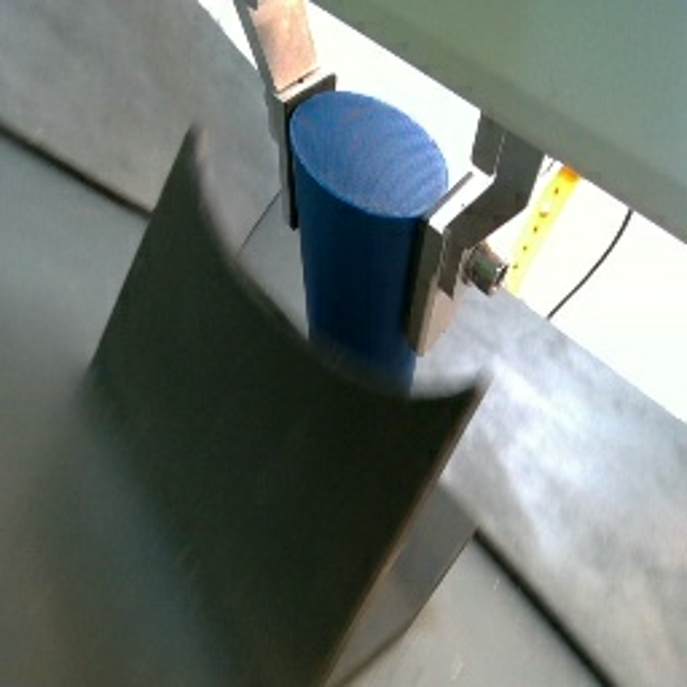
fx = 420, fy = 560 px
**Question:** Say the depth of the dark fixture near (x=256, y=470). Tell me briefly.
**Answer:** The depth is 11.0 centimetres.

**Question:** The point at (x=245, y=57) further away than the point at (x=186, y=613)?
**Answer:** Yes

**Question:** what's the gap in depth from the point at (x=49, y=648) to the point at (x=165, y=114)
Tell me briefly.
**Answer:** By about 30.9 centimetres.

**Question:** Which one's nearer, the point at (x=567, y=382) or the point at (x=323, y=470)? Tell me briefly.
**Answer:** the point at (x=323, y=470)

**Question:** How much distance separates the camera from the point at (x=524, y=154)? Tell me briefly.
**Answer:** 9.0 centimetres, roughly.

